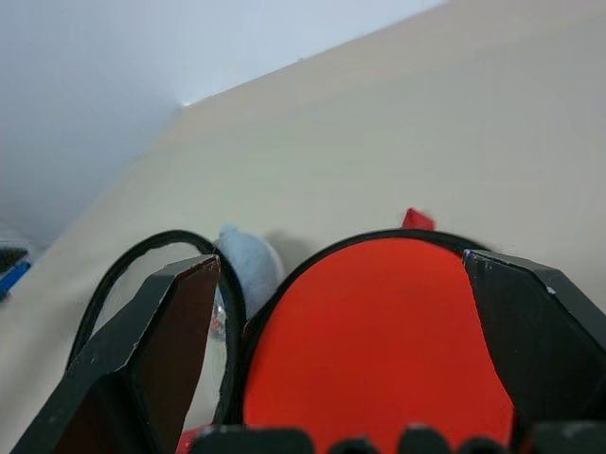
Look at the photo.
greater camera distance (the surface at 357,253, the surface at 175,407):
surface at 357,253
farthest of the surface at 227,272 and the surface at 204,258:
surface at 227,272
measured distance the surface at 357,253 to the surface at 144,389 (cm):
19.5
